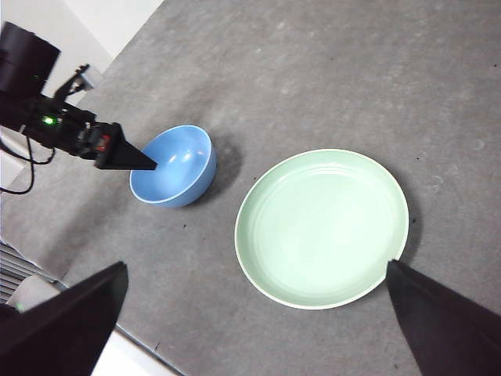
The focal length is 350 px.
Q: Say the depth of the green plate at pixel 321,227.
A) 28.1 cm B) 41.6 cm C) 91.1 cm D) 61.5 cm
A: B)
Q: Left/right offset of the green plate at pixel 321,227 with respect to the end effector?
A) 7.6 cm left B) 7.6 cm right
A: B)
